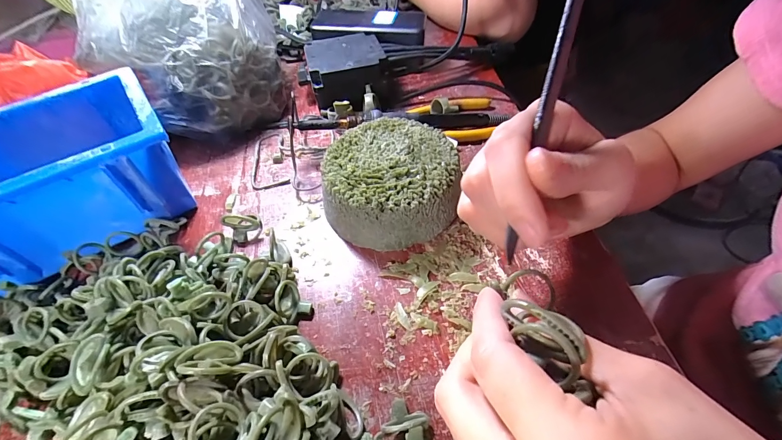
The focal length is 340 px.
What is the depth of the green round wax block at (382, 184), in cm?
26.7
